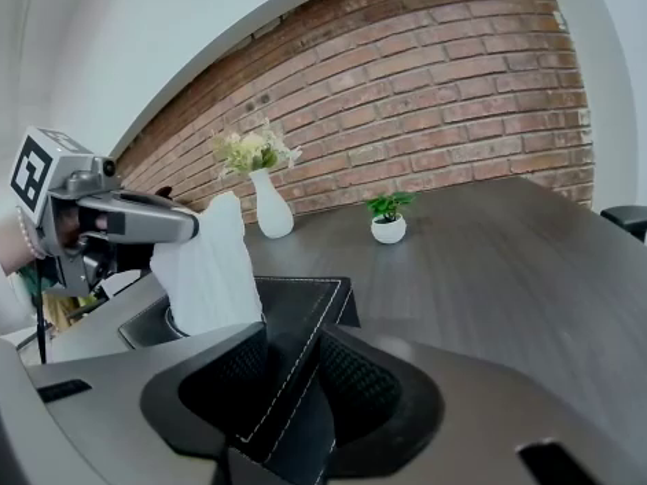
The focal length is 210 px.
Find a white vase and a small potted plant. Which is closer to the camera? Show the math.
White vase: pixel (275, 213), depth ~ 59.6 cm
Small potted plant: pixel (388, 226), depth ~ 34.6 cm
Depths: 34.6 < 59.6
Answer: small potted plant
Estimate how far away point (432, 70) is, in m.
0.447
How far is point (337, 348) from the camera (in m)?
0.089
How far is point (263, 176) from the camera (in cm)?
57.6
